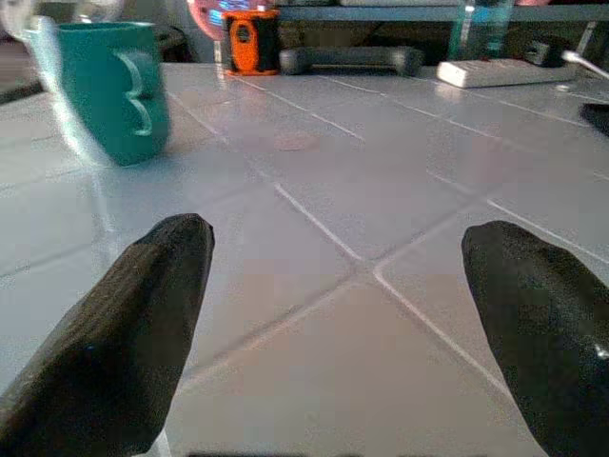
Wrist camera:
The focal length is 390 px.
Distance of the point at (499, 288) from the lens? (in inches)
~3.3 in
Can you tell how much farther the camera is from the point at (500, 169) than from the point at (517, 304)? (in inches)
~7.8 in
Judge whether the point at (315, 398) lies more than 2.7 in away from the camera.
Yes
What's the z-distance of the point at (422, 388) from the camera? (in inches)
~4.9 in
